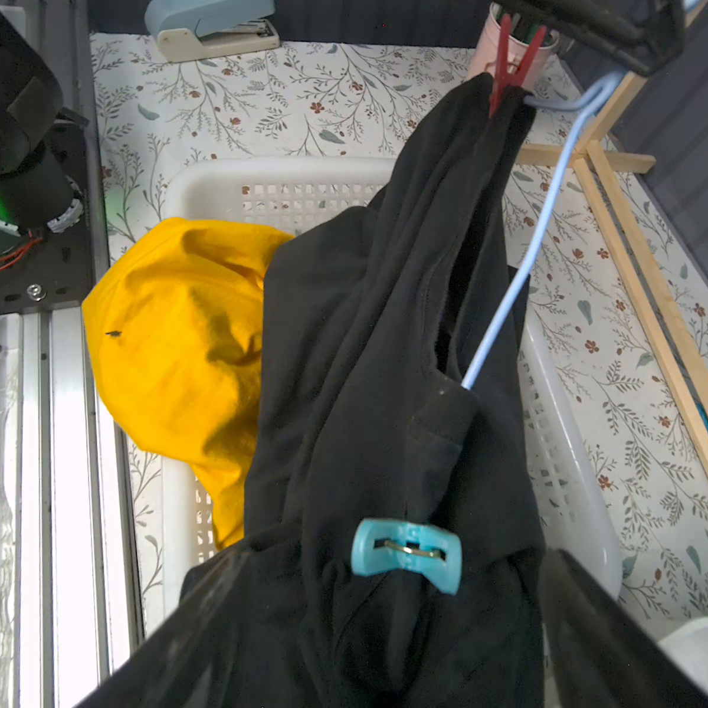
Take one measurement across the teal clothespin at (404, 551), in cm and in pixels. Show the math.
Real size ≈ 3.8 cm
Endpoints: (353, 541), (461, 564)
Size in pixels = √((461 - 353)² + (564 - 541)²) = 110 px
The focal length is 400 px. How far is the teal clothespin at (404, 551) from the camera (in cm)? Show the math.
Depth = focal length · real size / size in pixels = 400 · 3.8 / 110 = 13.8 cm
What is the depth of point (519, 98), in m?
0.232
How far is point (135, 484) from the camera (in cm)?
30.0
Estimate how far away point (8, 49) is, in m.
0.260
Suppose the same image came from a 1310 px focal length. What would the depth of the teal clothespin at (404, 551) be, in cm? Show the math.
Depth = focal length · real size / size in pixels = 1310 · 3.8 / 110 = 45.3 cm
